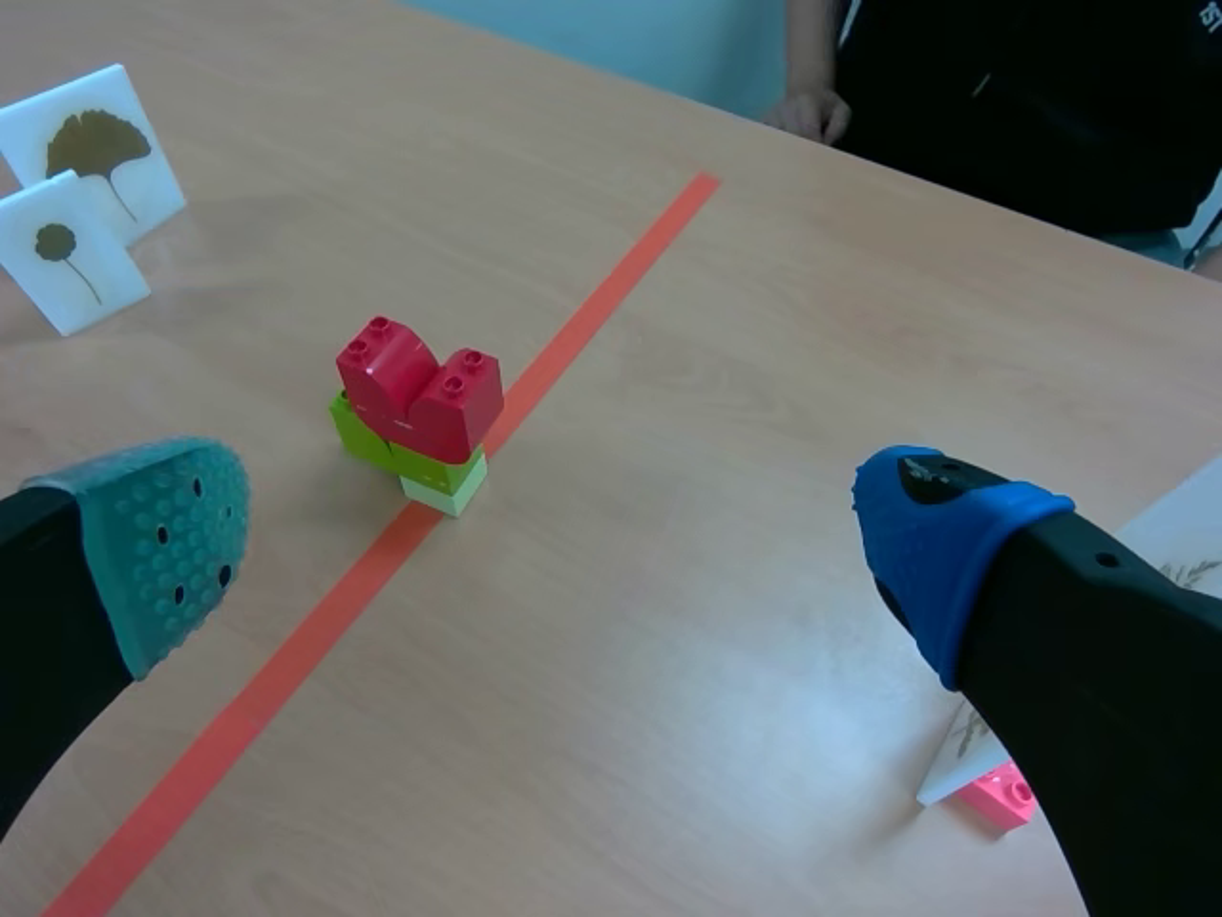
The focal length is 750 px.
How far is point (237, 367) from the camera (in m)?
0.44
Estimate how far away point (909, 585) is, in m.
0.10
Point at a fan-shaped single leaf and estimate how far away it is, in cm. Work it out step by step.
Pixel: (100, 142)
Edge pixels: (52, 139), (148, 154)
Apparent span = √((148 − 52)² + (154 − 139)²) = 97 px
Real span ≈ 5.5 cm
Distance from the camera = focal length × real span / apparent span = 750 × 5.5 / 97 = 42.5 cm
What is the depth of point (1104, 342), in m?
0.50
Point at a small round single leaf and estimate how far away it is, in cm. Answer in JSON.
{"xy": [54, 241], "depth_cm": 41.1}
